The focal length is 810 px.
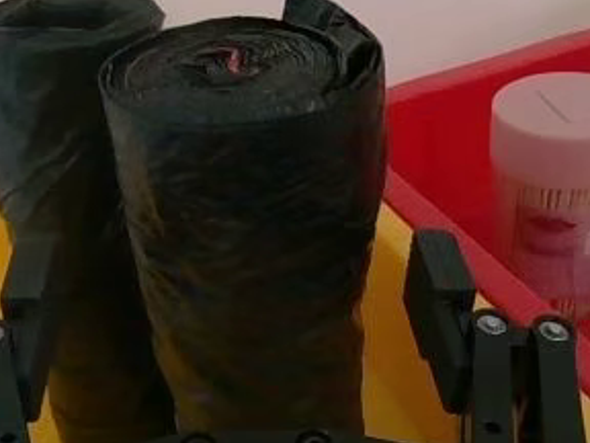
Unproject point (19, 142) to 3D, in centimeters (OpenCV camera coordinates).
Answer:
(-6.4, -1.8, 18.1)

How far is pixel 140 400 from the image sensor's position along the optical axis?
227 millimetres

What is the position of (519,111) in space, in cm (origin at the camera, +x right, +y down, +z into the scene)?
(7.9, -3.9, 29.4)

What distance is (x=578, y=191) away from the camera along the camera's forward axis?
28.8 cm

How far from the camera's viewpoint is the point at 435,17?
0.44 metres

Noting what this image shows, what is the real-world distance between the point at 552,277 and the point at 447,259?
0.16 meters

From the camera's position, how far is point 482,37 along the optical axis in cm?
45.8

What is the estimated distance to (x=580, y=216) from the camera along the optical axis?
0.29 meters

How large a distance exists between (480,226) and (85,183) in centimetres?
22.6

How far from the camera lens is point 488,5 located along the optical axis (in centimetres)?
45.0

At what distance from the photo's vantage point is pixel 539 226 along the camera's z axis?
0.983 feet

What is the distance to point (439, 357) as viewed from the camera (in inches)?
6.25

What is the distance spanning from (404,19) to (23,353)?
0.33 meters

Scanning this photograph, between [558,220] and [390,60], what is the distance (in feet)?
0.55
